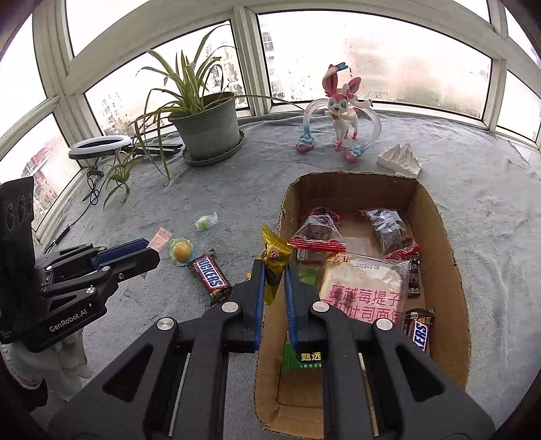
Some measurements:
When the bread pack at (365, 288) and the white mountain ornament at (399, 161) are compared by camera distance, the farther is the white mountain ornament.
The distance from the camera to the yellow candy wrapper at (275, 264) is 11.5 cm.
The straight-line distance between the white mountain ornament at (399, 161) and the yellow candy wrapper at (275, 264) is 32.2 cm.
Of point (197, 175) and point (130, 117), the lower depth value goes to point (197, 175).
